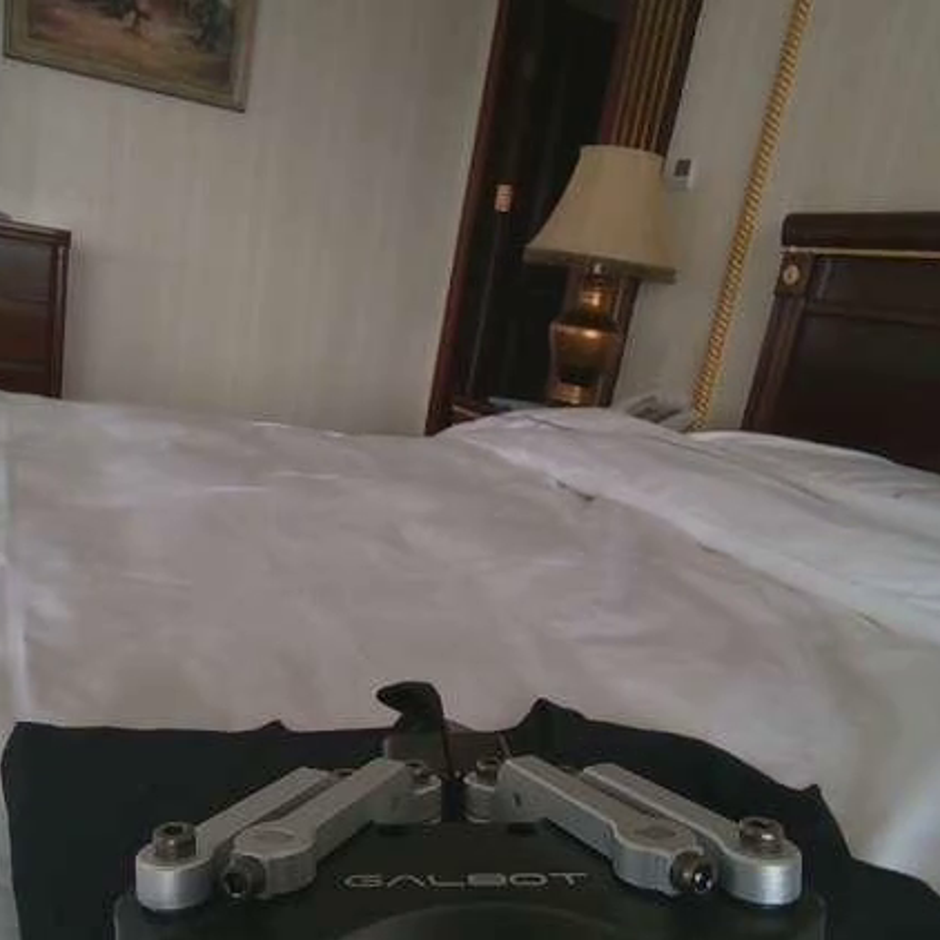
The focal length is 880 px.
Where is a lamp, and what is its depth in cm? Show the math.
Pixel: (602, 228)
Opposite edges: (588, 146), (612, 378)
Size in the image = sqrt((612 - 588)^2 + (378 - 146)^2) = 233 px
True size: about 65.0 cm
Distance = focal length * true size / size in the image = 880 * 65.0 / 233 = 245.5 cm
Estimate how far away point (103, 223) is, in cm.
309.1
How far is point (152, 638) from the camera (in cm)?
56.5
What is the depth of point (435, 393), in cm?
379.7
